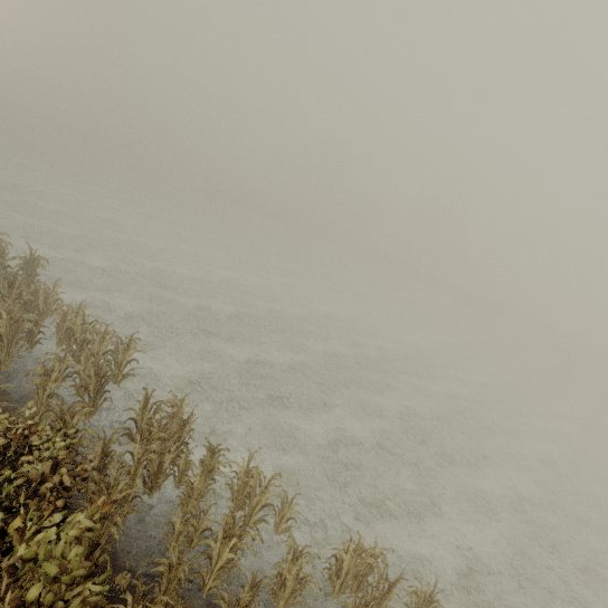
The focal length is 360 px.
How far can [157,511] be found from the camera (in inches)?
306

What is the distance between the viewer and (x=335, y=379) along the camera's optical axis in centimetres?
1652

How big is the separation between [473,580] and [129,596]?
8429 millimetres

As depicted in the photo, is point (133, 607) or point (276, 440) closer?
point (133, 607)

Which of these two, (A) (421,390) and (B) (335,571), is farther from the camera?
(A) (421,390)

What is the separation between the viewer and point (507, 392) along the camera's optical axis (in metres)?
23.7

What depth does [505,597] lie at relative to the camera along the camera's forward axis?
866cm

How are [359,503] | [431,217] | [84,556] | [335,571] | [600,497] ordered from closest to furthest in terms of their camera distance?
[84,556] → [335,571] → [359,503] → [600,497] → [431,217]

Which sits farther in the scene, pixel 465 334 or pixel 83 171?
pixel 83 171

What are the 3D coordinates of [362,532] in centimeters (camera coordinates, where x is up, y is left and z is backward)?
(-598, -155, -908)

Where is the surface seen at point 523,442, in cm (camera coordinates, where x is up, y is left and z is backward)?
(-699, -1114, -1743)

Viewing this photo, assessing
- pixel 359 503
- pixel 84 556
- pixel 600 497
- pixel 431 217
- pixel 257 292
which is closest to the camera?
pixel 84 556

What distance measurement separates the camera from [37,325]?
1095 centimetres

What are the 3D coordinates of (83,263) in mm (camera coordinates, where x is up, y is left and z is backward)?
(2078, 11336, -18991)

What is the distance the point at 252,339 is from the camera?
57.2ft

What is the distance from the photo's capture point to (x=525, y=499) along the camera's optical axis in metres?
12.9

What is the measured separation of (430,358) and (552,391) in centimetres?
1205
